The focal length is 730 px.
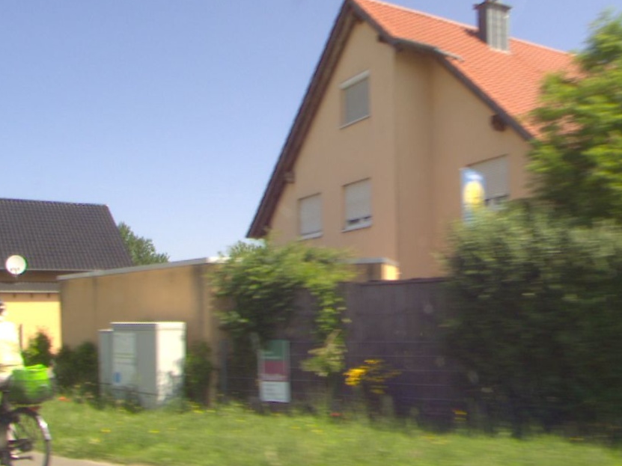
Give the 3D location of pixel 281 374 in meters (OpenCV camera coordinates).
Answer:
(-0.48, 2.24, 12.06)

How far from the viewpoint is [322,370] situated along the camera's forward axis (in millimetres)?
11159

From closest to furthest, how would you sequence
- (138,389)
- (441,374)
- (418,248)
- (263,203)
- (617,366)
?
(617,366) → (441,374) → (138,389) → (418,248) → (263,203)

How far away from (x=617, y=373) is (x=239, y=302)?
6.74 metres

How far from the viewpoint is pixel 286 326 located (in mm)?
12133

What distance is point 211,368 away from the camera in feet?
41.9

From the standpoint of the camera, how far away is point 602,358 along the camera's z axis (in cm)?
873

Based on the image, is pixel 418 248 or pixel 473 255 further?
pixel 418 248

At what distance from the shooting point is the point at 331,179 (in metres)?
21.2

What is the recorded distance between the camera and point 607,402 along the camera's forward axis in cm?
870

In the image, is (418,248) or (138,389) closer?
(138,389)

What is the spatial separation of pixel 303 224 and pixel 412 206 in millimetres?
5046

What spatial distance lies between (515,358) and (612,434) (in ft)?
5.01

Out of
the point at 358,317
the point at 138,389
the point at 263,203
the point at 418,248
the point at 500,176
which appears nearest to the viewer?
the point at 358,317

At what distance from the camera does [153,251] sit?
77609 mm

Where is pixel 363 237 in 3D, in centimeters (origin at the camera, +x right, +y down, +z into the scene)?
(141, 13, 1960)

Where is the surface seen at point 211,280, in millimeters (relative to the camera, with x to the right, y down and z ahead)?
(-1699, 805, 12870)

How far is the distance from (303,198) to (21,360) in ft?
51.8

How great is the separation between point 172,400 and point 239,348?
1381mm

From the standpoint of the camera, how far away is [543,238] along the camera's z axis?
933 centimetres

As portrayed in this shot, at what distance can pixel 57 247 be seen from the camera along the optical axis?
131 ft

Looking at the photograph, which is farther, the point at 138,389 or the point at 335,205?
the point at 335,205

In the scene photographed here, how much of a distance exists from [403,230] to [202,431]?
34.1 feet
